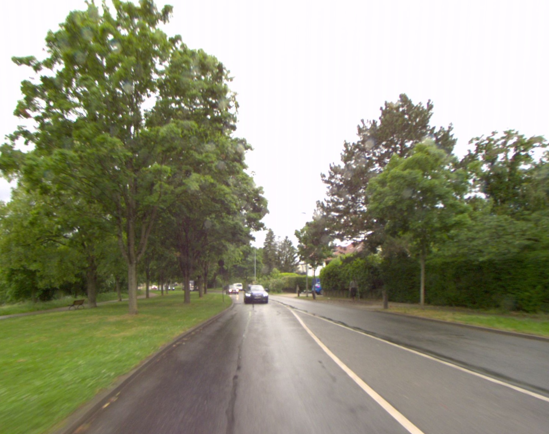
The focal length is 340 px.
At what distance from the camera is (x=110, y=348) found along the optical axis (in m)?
7.33

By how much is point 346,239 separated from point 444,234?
900 cm

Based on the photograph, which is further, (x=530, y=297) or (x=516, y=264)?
(x=516, y=264)

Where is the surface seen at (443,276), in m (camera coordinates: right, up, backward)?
(8.10, -3.00, -17.57)

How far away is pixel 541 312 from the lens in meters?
12.5

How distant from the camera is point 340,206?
2333 centimetres

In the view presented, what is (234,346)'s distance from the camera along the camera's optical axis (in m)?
8.39

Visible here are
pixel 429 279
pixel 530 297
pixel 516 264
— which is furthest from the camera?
pixel 429 279

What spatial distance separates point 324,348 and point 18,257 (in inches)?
777

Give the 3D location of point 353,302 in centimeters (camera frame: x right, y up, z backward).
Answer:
(563, -623, -2500)

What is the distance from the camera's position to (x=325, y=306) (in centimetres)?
2203

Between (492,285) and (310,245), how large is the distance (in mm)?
17350

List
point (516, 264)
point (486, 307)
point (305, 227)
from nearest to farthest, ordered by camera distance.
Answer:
point (516, 264)
point (486, 307)
point (305, 227)

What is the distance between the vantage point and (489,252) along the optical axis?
15806 millimetres

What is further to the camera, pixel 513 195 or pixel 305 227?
pixel 305 227

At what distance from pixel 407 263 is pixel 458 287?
4761 mm

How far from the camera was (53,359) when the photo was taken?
616 cm

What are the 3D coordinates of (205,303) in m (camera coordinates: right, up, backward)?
(-5.23, -6.42, -24.79)

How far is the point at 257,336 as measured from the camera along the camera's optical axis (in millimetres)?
10104

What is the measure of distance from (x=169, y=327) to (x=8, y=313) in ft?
64.7

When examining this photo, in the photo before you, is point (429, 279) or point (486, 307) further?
point (429, 279)

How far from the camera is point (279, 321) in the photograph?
1417cm

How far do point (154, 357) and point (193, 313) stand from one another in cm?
997
